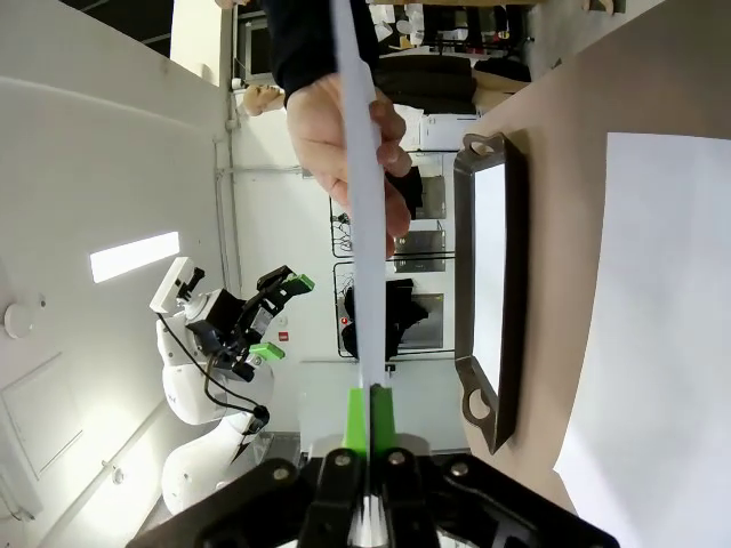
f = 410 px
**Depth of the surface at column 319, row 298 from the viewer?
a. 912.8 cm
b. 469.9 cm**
b

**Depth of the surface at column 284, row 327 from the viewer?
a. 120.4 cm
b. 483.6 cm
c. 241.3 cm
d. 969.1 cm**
b

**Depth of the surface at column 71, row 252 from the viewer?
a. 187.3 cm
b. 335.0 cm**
a

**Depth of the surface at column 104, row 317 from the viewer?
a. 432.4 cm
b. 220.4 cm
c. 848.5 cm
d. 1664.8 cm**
b

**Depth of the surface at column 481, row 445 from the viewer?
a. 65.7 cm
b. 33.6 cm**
a

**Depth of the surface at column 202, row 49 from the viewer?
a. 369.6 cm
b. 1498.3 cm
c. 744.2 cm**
a

